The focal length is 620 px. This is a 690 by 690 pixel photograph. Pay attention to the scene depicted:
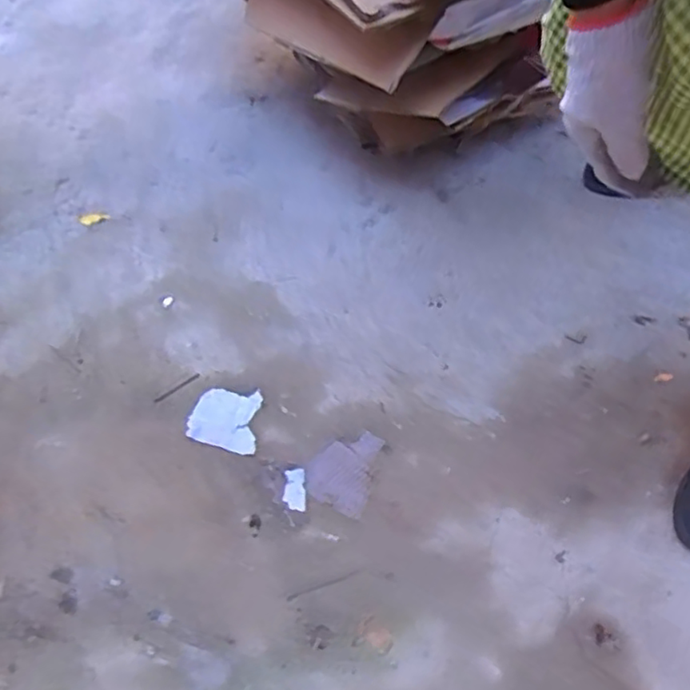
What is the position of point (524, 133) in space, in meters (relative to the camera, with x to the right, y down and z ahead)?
(0.361, -0.412, 1.254)

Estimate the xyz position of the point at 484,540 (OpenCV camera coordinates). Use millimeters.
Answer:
(158, 222, 667)

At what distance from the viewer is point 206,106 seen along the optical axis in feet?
4.901

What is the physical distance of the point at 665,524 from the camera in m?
0.648

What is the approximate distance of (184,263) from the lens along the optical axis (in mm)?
1098

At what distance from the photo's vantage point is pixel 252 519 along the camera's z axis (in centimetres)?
73.3

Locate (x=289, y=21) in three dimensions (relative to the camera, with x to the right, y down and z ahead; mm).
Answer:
(-83, -532, 1139)

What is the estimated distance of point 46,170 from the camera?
136.3 centimetres

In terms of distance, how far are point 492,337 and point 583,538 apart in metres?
0.324

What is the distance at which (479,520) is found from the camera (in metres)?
0.685

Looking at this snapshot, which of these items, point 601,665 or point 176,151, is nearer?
point 601,665

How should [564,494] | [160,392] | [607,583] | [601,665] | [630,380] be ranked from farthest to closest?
1. [160,392]
2. [630,380]
3. [564,494]
4. [607,583]
5. [601,665]

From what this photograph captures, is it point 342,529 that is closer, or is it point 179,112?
point 342,529

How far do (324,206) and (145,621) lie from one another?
0.754m

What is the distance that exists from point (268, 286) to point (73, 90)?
933mm

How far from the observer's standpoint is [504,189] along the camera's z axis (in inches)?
44.23

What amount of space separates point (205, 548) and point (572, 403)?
0.491 meters

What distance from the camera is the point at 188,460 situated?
0.813 metres

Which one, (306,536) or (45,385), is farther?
(45,385)

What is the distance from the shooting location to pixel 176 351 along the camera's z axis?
37.47 inches

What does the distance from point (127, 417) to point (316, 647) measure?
0.419 metres

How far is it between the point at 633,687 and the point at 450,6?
848 mm

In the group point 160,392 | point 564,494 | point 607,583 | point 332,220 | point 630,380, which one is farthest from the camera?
point 332,220
